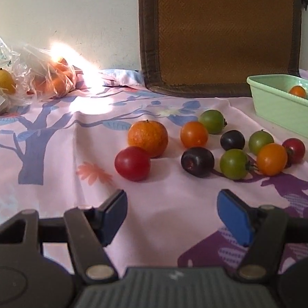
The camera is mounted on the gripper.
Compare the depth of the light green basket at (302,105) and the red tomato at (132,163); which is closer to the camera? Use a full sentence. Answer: In the comparison between the light green basket at (302,105) and the red tomato at (132,163), the closer to the camera is the red tomato.
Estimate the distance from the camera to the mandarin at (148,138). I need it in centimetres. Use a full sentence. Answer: The camera sees the mandarin at (148,138) at a depth of 23.6 centimeters.
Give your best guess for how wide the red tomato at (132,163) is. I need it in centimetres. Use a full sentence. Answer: The real width of the red tomato at (132,163) is roughly 3.0 centimeters.
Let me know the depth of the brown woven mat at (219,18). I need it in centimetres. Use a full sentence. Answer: The brown woven mat at (219,18) is at a depth of 48.4 centimeters.
